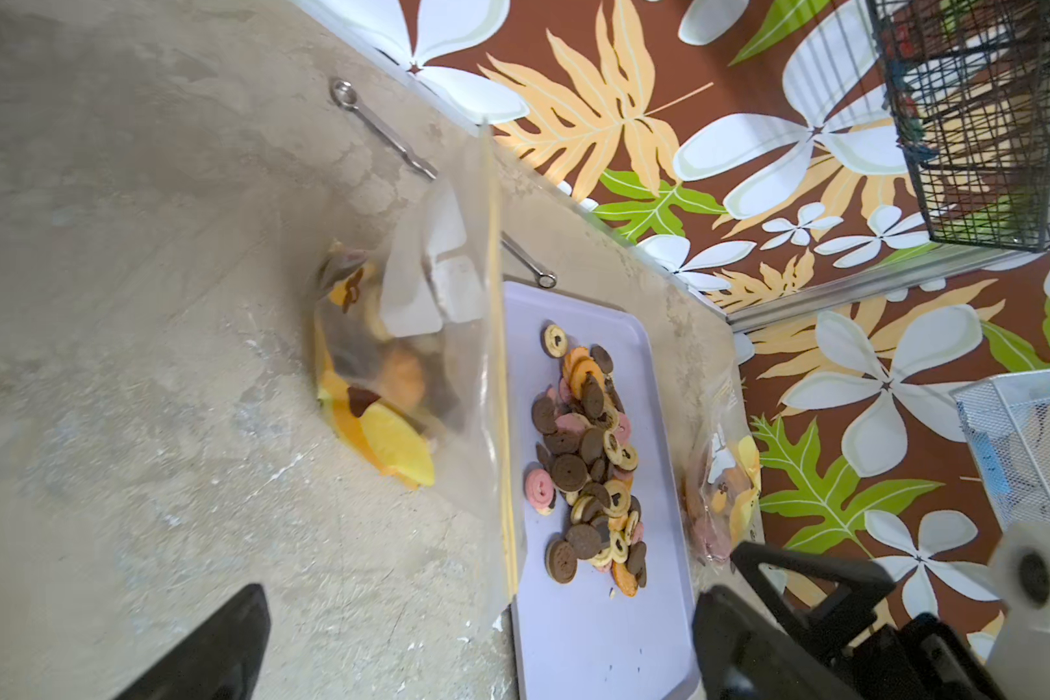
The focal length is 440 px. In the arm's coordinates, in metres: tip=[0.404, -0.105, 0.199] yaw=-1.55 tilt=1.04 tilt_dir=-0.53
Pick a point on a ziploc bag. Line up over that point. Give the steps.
Ziploc bag: pixel (408, 306)
Where the gripper would land: (246, 570)
Gap right in the image ~ 0.014 m
Gap up in the image ~ 0.101 m
Image right, in the arm's axes = (cos(yaw), sin(yaw)) = (cos(-1.55), sin(-1.55)) = (0.021, -1.000)
Image up, in the arm's axes = (-sin(yaw), cos(yaw)) = (1.000, 0.021)
Move = gap right * image right + gap up * image up = 0.014 * (0.021, -1.000) + 0.101 * (1.000, 0.021) = (0.101, -0.012) m
New position = tip + move = (0.404, -0.105) + (0.101, -0.012) = (0.505, -0.117) m
Distance to move = sqrt(0.101**2 + (-0.012)**2) = 0.102 m
Lined up to begin with (within 0.02 m)? 0.102 >= 0.02, so no
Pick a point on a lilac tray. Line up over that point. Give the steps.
Lilac tray: pixel (602, 652)
Where the gripper would land: (246, 570)
Gap right in the image ~ 0.300 m
Gap up in the image ~ -0.073 m
Image right, in the arm's axes = (cos(yaw), sin(yaw)) = (cos(-1.55), sin(-1.55)) = (0.021, -1.000)
Image up, in the arm's axes = (-sin(yaw), cos(yaw)) = (1.000, 0.021)
Move = gap right * image right + gap up * image up = 0.300 * (0.021, -1.000) + (-0.073) * (1.000, 0.021) = (-0.067, -0.302) m
New position = tip + move = (0.404, -0.105) + (-0.067, -0.302) = (0.337, -0.407) m
Distance to move = sqrt((-0.067)**2 + (-0.302)**2) = 0.309 m
Lined up to begin with (within 0.02 m)? 0.309 >= 0.02, so no
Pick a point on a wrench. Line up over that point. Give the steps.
Wrench: pixel (343, 92)
Where the gripper would land: (246, 570)
Gap right in the image ~ 0.008 m
Gap up in the image ~ 0.305 m
Image right, in the arm's axes = (cos(yaw), sin(yaw)) = (cos(-1.55), sin(-1.55)) = (0.021, -1.000)
Image up, in the arm's axes = (-sin(yaw), cos(yaw)) = (1.000, 0.021)
Move = gap right * image right + gap up * image up = 0.008 * (0.021, -1.000) + 0.305 * (1.000, 0.021) = (0.305, -0.002) m
New position = tip + move = (0.404, -0.105) + (0.305, -0.002) = (0.709, -0.107) m
Distance to move = sqrt(0.305**2 + (-0.002)**2) = 0.305 m
Lined up to begin with (within 0.02 m)? 0.305 >= 0.02, so no
